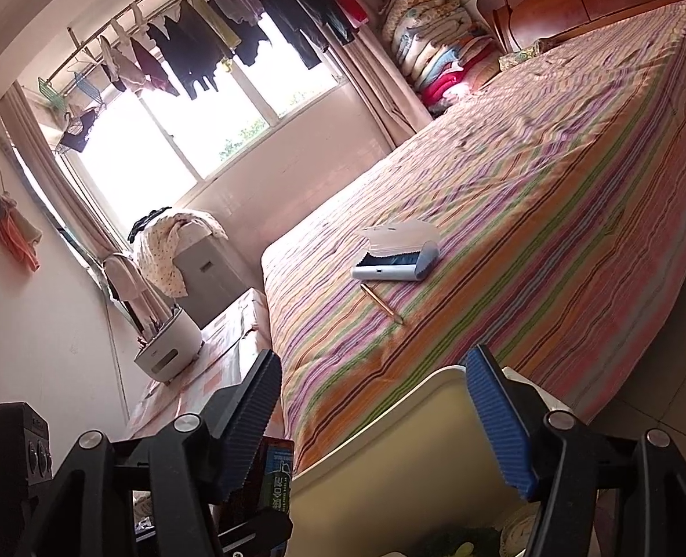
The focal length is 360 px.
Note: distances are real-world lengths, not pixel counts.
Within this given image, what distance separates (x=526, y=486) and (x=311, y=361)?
1.316 feet

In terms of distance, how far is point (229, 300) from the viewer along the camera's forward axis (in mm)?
2262

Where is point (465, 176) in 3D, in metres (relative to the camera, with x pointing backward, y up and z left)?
(-0.624, 0.191, -0.228)

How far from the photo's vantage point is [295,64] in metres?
2.629

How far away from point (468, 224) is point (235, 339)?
56.4cm

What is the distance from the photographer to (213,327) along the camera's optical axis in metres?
1.071

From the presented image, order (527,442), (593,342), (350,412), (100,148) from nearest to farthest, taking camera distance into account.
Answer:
(527,442), (350,412), (593,342), (100,148)

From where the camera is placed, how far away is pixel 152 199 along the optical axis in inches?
100.00

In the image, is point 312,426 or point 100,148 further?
point 100,148

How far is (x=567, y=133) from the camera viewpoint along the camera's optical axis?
465 millimetres

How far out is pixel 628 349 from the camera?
0.431 m

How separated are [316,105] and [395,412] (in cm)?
289.8

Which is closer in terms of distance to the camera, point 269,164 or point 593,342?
point 593,342

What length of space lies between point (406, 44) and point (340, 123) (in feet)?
2.836

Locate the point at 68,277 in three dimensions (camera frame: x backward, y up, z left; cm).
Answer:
(-134.8, -1.7, 133.1)

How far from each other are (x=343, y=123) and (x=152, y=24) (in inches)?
69.26

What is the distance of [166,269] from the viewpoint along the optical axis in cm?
207.2

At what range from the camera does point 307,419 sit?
0.367 metres

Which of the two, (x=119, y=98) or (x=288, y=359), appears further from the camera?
(x=119, y=98)

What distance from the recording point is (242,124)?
265.9cm

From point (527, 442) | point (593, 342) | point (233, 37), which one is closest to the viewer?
point (527, 442)

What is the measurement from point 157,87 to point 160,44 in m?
0.310

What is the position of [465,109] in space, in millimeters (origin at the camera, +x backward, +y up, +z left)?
(-1381, 746, -530)
